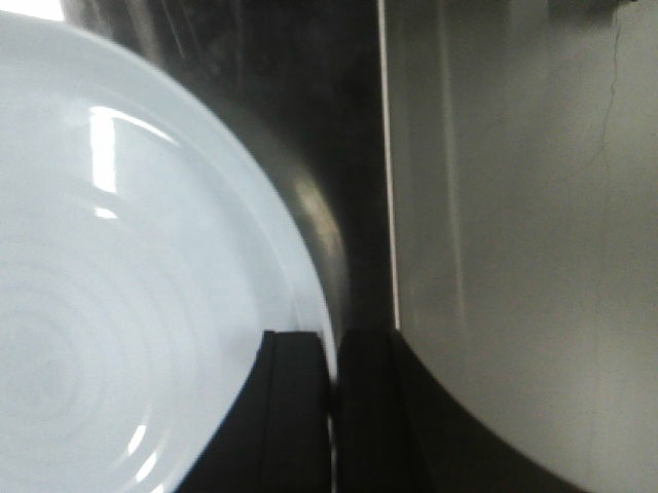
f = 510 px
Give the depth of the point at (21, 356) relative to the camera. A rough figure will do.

The point at (21, 356) has a depth from the camera of 15 cm.

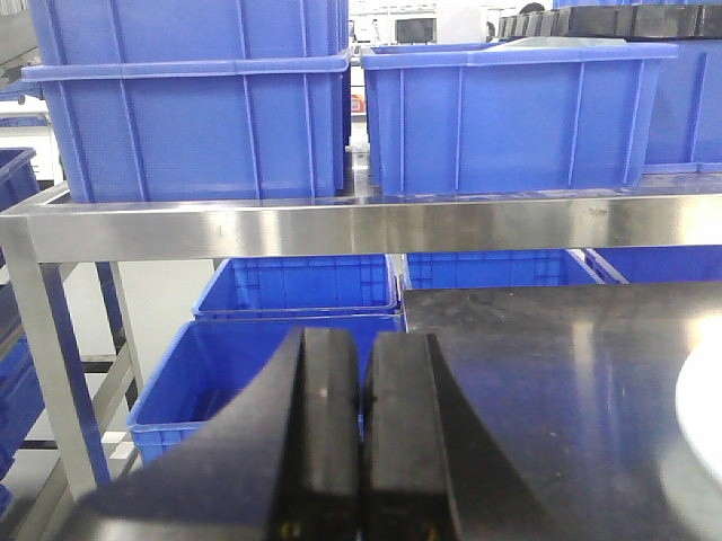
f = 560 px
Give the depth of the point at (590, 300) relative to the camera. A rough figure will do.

The point at (590, 300) has a depth from the camera of 60 cm.

